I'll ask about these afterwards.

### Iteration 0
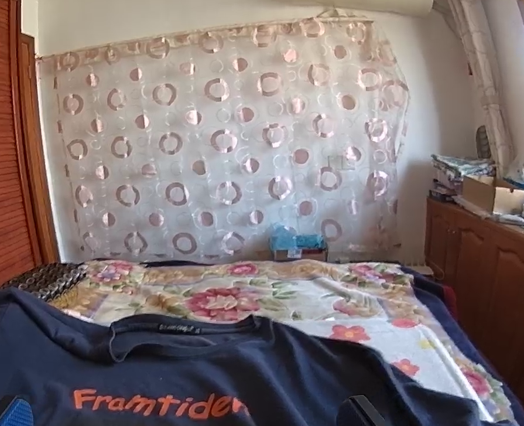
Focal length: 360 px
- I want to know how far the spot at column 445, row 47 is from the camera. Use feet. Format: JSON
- {"answer_ft": 6.6}
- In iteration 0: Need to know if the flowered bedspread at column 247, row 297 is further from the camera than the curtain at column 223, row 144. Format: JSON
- {"answer": false}
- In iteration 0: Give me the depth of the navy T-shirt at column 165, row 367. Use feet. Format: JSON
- {"answer_ft": 1.2}

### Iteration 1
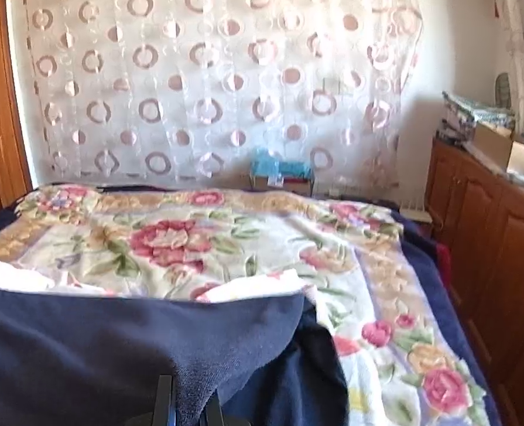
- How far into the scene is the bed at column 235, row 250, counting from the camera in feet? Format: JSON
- {"answer_ft": 3.3}
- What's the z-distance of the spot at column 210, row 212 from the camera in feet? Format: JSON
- {"answer_ft": 4.1}
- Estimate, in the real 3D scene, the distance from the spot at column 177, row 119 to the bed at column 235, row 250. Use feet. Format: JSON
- {"answer_ft": 3.8}
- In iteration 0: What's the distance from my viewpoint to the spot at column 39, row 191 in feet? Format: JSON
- {"answer_ft": 4.3}
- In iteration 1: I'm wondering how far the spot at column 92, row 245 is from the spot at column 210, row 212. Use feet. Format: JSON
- {"answer_ft": 1.4}
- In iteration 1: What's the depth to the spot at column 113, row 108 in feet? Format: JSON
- {"answer_ft": 6.2}
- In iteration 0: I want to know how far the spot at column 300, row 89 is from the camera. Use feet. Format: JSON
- {"answer_ft": 6.8}
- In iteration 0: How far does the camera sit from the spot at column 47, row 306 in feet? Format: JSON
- {"answer_ft": 1.3}
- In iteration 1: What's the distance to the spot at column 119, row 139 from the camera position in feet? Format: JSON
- {"answer_ft": 6.4}
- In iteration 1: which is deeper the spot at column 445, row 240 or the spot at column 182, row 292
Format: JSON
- {"answer": "spot at column 445, row 240"}
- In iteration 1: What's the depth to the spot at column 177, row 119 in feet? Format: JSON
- {"answer_ft": 6.3}
